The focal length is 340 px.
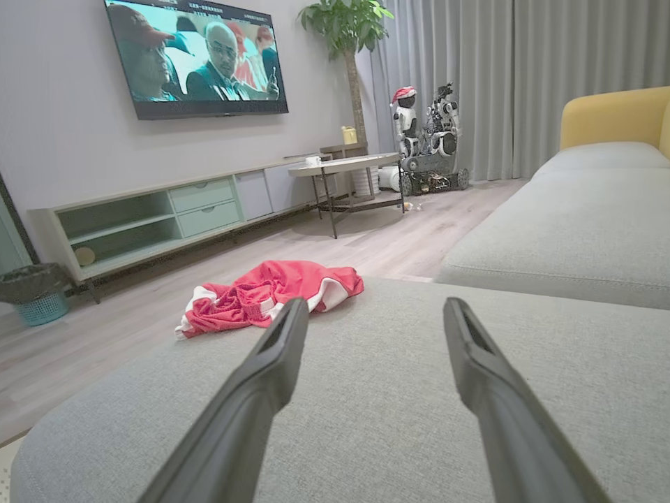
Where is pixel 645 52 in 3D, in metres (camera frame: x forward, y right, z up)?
(2.531, 2.470, 1.602)

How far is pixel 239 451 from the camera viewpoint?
6.4cm

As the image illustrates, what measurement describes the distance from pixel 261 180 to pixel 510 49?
2607 mm

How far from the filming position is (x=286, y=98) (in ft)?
10.160

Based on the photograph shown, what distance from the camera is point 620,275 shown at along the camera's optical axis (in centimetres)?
49.8

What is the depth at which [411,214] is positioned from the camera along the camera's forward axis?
261.4 cm

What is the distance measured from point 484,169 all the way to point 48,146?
3.487m

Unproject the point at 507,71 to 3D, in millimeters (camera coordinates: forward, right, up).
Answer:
(3203, 1628, 1701)

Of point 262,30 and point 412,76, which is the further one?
point 412,76

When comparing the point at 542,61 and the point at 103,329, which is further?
the point at 542,61

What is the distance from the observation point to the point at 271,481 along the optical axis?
24.0 cm

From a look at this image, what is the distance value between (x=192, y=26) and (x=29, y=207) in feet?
4.859

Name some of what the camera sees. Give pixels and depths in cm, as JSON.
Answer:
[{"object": "garment", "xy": [264, 295], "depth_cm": 53.0}, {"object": "bin", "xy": [34, 293], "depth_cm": 162.0}]

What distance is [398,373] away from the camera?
12.29 inches

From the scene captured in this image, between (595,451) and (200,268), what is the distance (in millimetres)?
2171

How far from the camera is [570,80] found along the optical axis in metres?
2.913

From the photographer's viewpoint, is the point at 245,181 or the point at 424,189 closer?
the point at 245,181

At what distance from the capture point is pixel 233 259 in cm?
220.9
